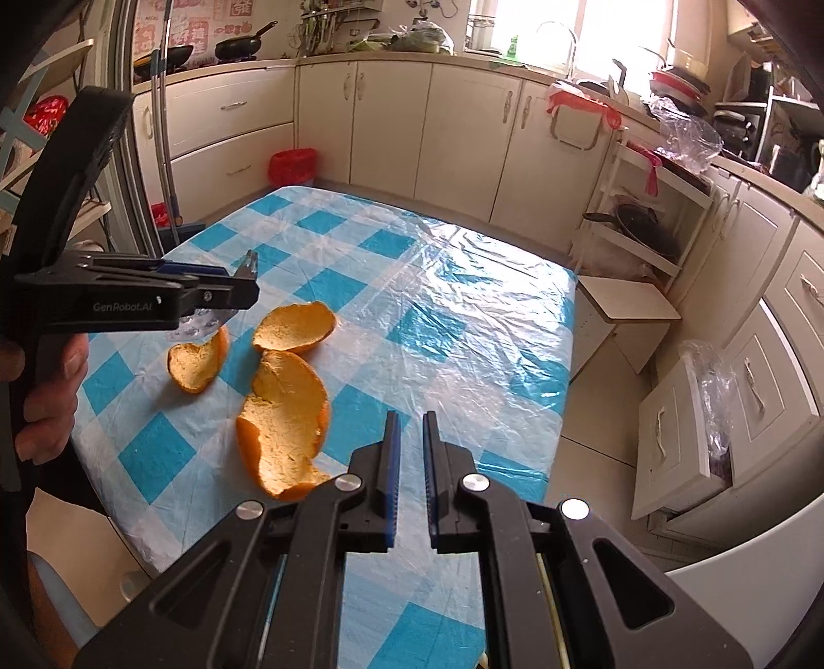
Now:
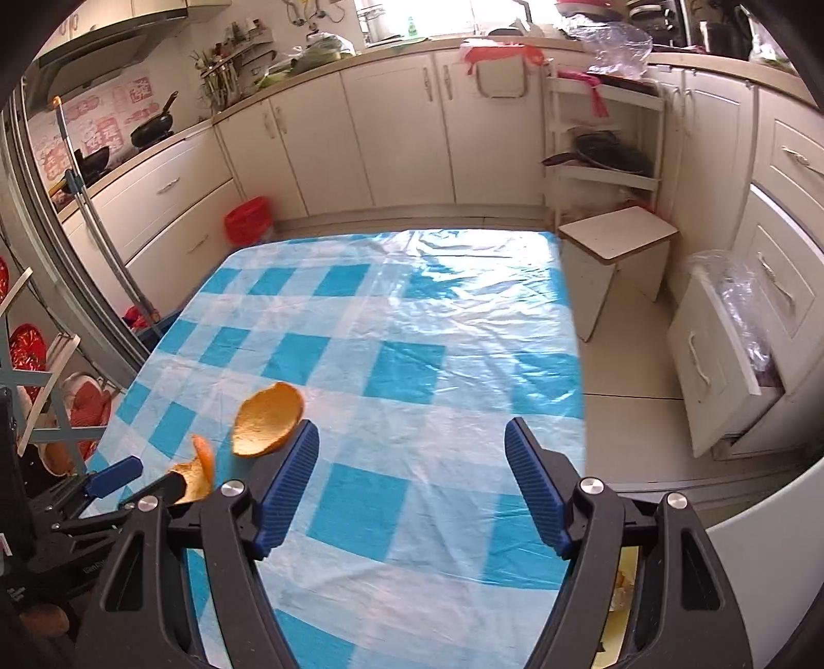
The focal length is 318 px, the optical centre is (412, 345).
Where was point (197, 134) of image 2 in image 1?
[277, 68]
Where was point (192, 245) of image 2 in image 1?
[233, 169]
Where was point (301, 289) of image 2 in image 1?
[347, 238]
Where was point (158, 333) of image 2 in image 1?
[175, 236]
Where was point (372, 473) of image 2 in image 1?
[379, 401]
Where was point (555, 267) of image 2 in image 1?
[569, 299]
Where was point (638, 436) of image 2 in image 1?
[585, 484]
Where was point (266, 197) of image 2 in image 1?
[317, 151]
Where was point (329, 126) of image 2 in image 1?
[402, 110]
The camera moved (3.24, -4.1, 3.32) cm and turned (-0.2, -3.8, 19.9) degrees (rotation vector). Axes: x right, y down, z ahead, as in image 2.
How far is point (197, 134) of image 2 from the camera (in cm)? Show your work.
In image 1: (277, 68)
Lens distortion: too large to triangulate
Depth by eye ≈ 100.3 cm
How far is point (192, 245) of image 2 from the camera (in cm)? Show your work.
In image 1: (233, 169)
Lens distortion: too large to triangulate
Depth by eye ≈ 116.5 cm
